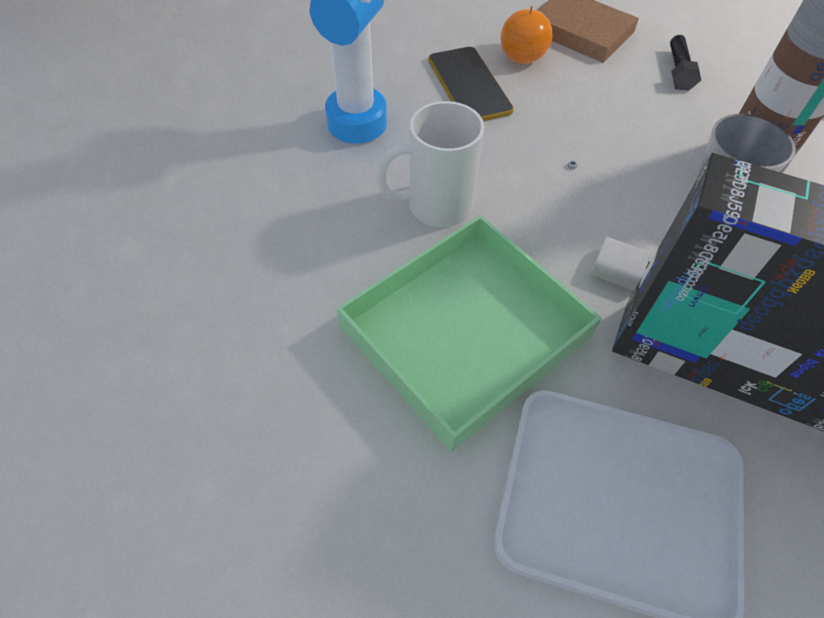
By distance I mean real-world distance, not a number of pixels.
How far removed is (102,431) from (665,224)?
58.9 cm

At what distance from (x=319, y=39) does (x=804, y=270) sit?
67.2 centimetres

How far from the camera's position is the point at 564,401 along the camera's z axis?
52.3cm

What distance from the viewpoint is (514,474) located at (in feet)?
1.585

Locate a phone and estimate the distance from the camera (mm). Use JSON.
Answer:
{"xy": [470, 82], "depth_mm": 766}

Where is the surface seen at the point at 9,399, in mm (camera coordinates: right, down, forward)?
(-354, 80, 528)

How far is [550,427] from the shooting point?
51.6 centimetres

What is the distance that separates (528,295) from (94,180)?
496 millimetres

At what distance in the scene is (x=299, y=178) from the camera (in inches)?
26.79

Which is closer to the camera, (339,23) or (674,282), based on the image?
(674,282)

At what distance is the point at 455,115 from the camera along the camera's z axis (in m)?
0.601

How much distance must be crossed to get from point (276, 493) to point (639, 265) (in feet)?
1.310

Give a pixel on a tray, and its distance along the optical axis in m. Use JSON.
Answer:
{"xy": [467, 328], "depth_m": 0.570}

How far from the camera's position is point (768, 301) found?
1.424 feet

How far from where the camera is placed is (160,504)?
18.89 inches

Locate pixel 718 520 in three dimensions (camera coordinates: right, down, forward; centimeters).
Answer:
(24.3, 16.7, 47.5)

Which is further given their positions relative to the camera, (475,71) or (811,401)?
(475,71)

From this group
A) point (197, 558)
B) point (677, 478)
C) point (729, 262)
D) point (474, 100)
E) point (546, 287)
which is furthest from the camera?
point (474, 100)

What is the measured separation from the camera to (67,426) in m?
0.514
